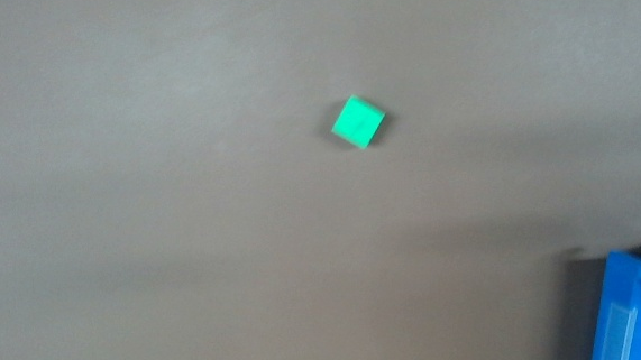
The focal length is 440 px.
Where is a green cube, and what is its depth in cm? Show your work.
Position in the image: (357, 122)
Edge pixels: (348, 140), (368, 103)
Span in the image = √((368 − 348)² + (140 − 103)²) = 42 px
True span ≈ 3.9 cm
Depth = focal length × true span / span in the image = 440 × 3.9 / 42 = 40.9 cm
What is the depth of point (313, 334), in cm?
50.9
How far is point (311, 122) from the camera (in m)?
0.442
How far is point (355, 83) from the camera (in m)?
0.429
